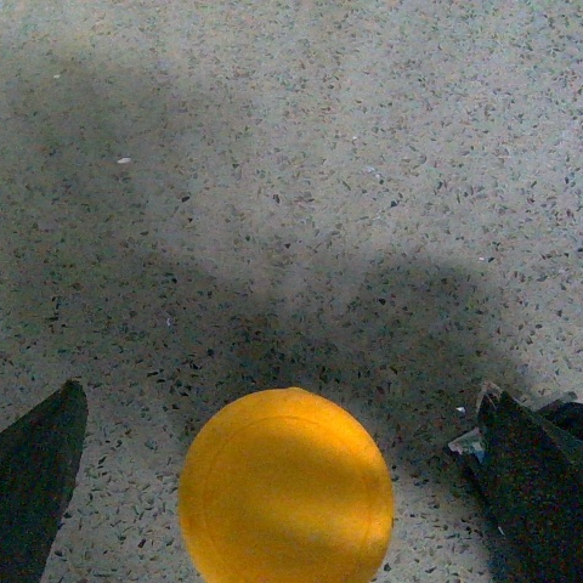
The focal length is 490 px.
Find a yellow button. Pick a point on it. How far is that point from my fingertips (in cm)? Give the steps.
Where the fingertips would meet: pixel (277, 400), depth ≈ 10.2 cm
Yellow button: pixel (286, 486), depth ≈ 8.0 cm
Ahead = object depth − fingertip depth = 8.0 − 10.2 = -2.2 cm
Right of the fingertips ≈ -0.1 cm
Down from the fingertips ≈ 1.0 cm
Total distance = √(ahead² + right² + down²) = √((-2.2)² + (-0.1)² + 1.0²) = 2.4 cm
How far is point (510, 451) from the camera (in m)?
0.089
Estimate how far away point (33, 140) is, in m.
0.205
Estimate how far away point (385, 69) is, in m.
0.209
